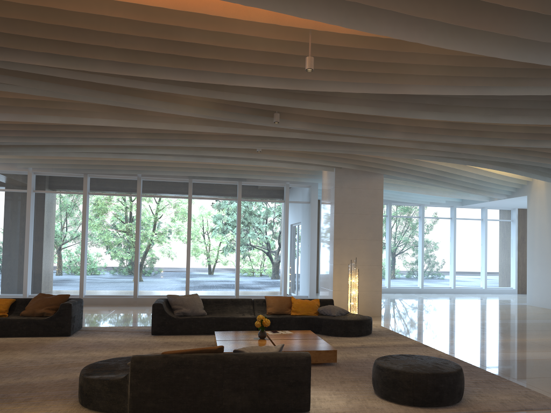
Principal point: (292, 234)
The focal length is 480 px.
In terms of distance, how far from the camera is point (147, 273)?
13227 millimetres

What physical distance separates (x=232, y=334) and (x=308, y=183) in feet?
23.9

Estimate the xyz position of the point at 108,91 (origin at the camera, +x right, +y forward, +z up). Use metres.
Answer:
(-2.39, 6.22, 1.86)

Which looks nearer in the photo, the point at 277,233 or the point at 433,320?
the point at 433,320

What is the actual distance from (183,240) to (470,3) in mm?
10547

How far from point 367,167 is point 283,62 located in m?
6.25

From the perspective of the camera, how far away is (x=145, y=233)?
43.5 feet

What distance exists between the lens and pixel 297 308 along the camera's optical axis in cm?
932

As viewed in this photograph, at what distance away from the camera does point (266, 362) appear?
4475mm

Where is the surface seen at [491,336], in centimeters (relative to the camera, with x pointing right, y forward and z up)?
(382, 915, -197)

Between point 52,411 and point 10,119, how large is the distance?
5042 millimetres

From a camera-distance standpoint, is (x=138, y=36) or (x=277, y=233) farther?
(x=277, y=233)

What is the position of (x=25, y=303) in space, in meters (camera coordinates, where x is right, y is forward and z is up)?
(-4.86, 8.70, -1.26)

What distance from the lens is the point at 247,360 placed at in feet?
14.6

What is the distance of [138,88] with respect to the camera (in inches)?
250

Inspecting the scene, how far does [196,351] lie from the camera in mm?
4498

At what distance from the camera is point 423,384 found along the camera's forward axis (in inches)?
188

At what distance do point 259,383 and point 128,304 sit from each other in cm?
941

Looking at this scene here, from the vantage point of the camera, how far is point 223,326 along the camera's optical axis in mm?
8644

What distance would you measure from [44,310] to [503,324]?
31.2 feet

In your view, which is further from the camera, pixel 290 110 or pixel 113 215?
pixel 113 215

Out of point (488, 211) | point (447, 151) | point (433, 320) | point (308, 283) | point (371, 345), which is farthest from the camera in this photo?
point (488, 211)

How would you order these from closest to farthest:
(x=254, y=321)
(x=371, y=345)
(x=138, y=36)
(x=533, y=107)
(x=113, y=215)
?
1. (x=138, y=36)
2. (x=533, y=107)
3. (x=371, y=345)
4. (x=254, y=321)
5. (x=113, y=215)
